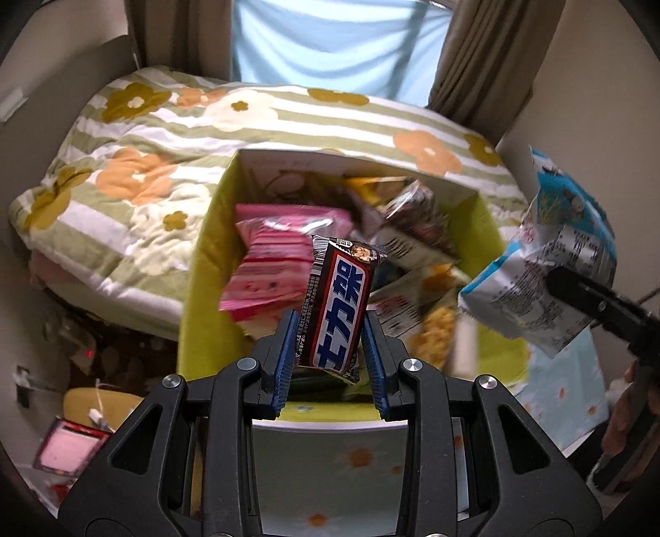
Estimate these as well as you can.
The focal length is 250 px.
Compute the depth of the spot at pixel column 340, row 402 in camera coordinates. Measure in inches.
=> The depth is 8.8 in.
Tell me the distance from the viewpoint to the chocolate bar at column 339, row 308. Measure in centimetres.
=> Roughly 11.5 cm from the viewpoint.
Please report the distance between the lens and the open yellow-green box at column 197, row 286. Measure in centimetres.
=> That's 17.8 cm.
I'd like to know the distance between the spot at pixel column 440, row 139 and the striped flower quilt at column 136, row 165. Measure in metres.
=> That's roughly 1.114 m.
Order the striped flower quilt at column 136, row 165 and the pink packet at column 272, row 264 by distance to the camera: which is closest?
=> The pink packet is nearer.
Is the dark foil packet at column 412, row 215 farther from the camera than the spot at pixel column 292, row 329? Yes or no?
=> yes
